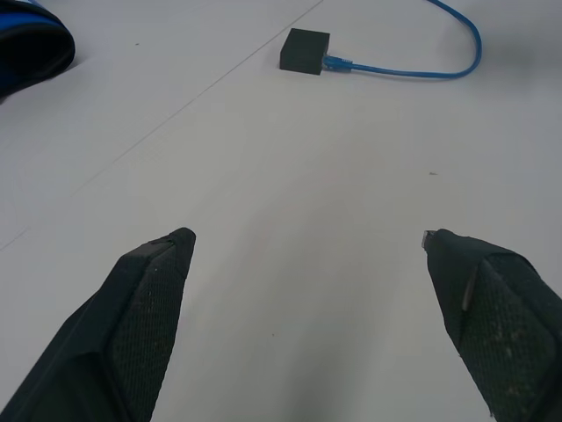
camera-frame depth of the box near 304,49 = 0.322 m
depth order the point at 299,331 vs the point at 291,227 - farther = the point at 291,227
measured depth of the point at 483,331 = 0.072 m
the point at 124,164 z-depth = 0.264 m
